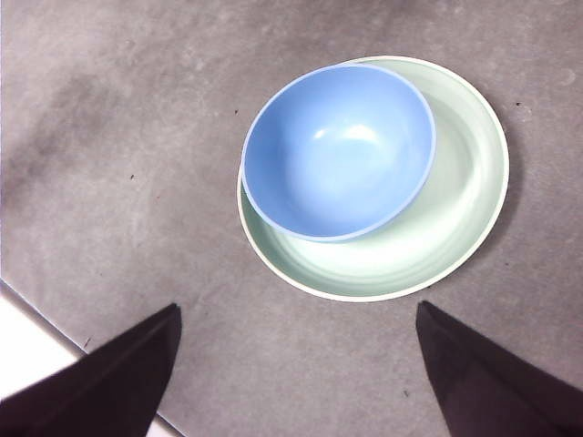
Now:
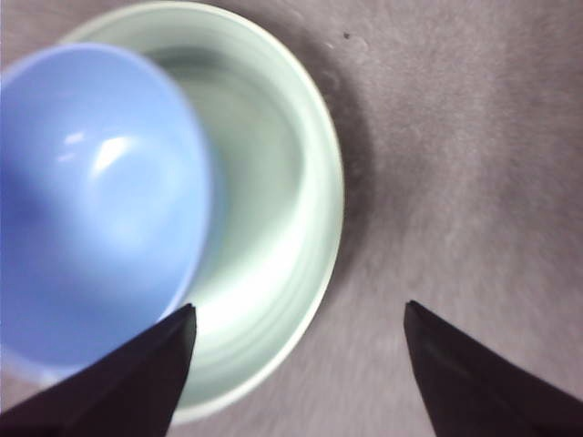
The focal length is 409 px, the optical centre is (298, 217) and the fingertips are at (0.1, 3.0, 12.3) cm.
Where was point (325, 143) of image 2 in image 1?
[495, 160]
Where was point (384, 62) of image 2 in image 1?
[541, 124]
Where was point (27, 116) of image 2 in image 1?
[309, 98]
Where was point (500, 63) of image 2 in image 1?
out of view
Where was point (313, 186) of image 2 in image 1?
[477, 187]
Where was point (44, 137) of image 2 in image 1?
[307, 115]
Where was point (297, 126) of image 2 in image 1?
[473, 147]
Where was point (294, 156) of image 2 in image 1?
[466, 166]
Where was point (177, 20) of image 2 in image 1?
[406, 69]
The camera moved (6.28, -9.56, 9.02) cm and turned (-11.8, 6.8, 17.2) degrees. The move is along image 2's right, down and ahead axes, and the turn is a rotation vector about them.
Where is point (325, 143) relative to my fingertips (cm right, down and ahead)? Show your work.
Match in image 1: (495, 160)
Lens distortion: small
With the camera's turn undone = (495, 160) rotated by (11.8, -6.8, -17.2) degrees = (411, 25)
Shift in y = 25 - 143 = -118 px
Pixels from centre = 25 - 217 = -192 px
Depth = (focal length · move down - pixels from centre · move ahead) / shift = (409 · (-9.56) - (-192) · 9.02) / (-118) = (-3910.04 - (-1731.84)) / (-118) = -2178.2 / (-118) = 18.5 cm
Right of the camera = (x - centre x) · depth / focal length = (325 - 298) · 18.5 / 409 = 1.2 cm
Down from the camera = (y - centre y) · depth / focal length = (143 - 217) · 18.5 / 409 = -3.3 cm
From the fingertips = (right, down, depth) - fingertips = (1.2, -3.3, 18.5) - (0.1, 3.0, 12.3) = (1.1, -6.3, 6.2) cm
Between the fingers? no
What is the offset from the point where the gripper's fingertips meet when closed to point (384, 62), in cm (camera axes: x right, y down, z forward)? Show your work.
Match in image 1: (541, 124)
Lens distortion: small
With the camera's turn undone = (541, 124) rotated by (11.8, -6.8, -17.2) degrees = (447, -26)
Shift in y = -26 - 62 = -88 px
Pixels from centre = -26 - 217 = -243 px
Depth = (focal length · move down - pixels from centre · move ahead) / shift = (409 · (-9.56) - (-243) · 9.02) / (-88) = (-3910.04 - (-2191.86)) / (-88) = -1718.18 / (-88) = 19.5 cm
Right of the camera = (x - centre x) · depth / focal length = (384 - 298) · 19.5 / 409 = 4.1 cm
Down from the camera = (y - centre y) · depth / focal length = (62 - 217) · 19.5 / 409 = -7.4 cm
From the fingertips = (right, down, depth) - fingertips = (4.1, -7.4, 19.5) - (0.1, 3.0, 12.3) = (4.0, -10.4, 7.2) cm
Between the fingers? no
